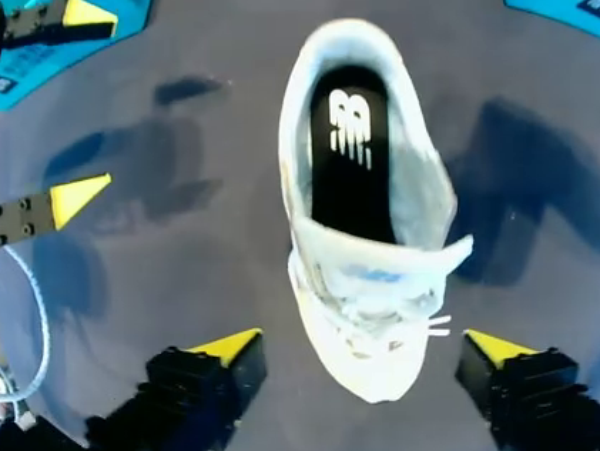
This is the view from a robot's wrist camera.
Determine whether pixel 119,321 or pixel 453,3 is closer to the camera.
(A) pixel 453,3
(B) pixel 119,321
A

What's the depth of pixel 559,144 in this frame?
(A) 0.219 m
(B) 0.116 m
A

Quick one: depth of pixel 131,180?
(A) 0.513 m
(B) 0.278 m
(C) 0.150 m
B

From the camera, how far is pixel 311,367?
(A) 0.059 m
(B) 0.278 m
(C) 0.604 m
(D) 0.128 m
B

